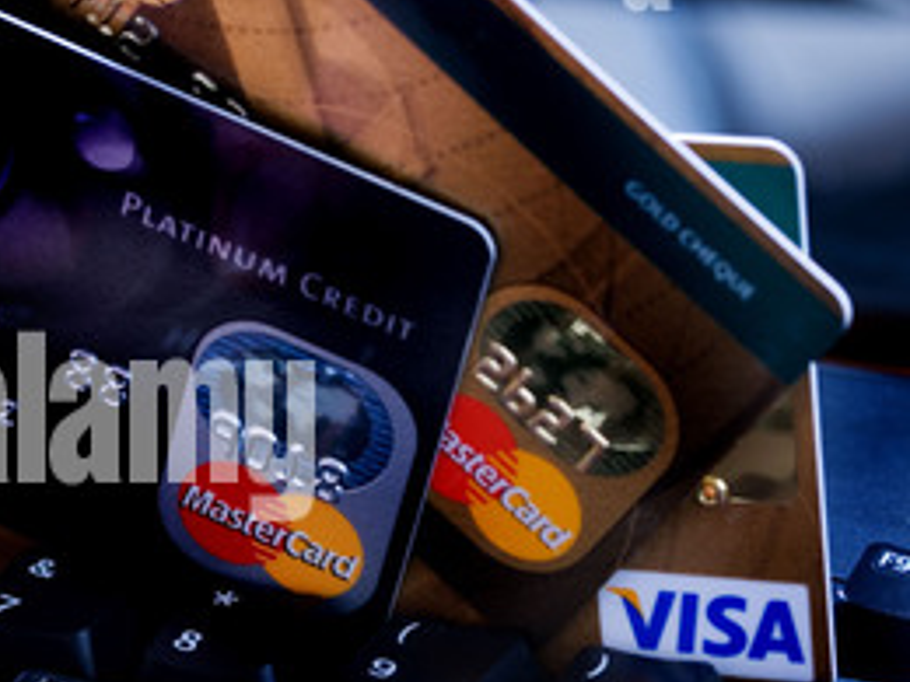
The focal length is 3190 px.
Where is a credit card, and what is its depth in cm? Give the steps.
Position in the image: (740, 515)
Edge pixels: (719, 669), (782, 145)
Size in the image = sqrt((782 - 719)**2 + (669 - 145)**2) = 528 px
Real size ~ 5.1 cm
Distance from the camera = focal length * real size / size in the image = 3190 * 5.1 / 528 = 30.8 cm
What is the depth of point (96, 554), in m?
0.323
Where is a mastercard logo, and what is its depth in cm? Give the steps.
Position in the image: (271, 529)
Edge pixels: (180, 487), (358, 575)
Size in the image = sqrt((358 - 180)**2 + (575 - 487)**2) = 199 px
Real size ~ 2.0 cm
Distance from the camera = focal length * real size / size in the image = 3190 * 2.0 / 199 = 32.1 cm
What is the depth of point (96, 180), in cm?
30.9
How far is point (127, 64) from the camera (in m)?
0.313
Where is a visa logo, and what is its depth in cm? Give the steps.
Position in the image: (712, 624)
Edge pixels: (600, 603), (810, 641)
Size in the image = sqrt((810 - 600)**2 + (641 - 603)**2) = 213 px
Real size ~ 2.1 cm
Distance from the camera = focal length * real size / size in the image = 3190 * 2.1 / 213 = 31.5 cm
